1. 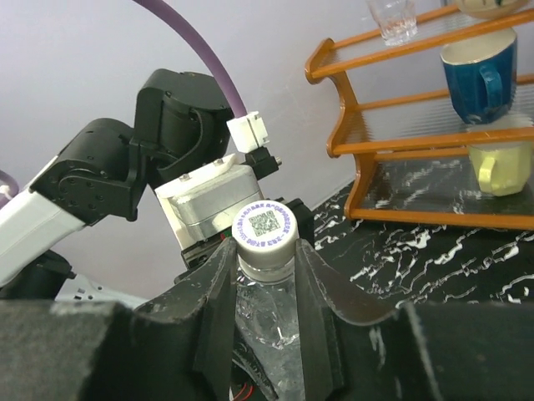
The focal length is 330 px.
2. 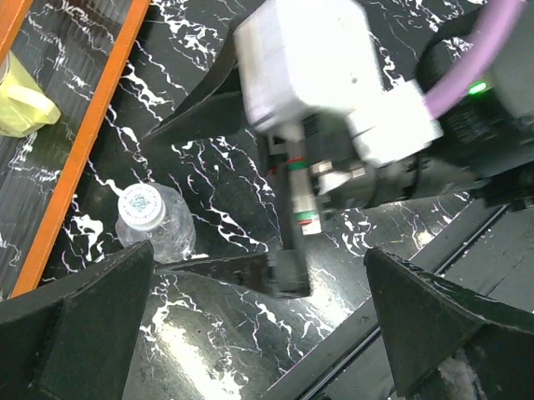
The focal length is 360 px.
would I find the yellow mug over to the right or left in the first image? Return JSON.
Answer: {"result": "right"}
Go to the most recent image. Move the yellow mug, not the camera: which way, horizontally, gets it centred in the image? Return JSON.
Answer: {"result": "right"}
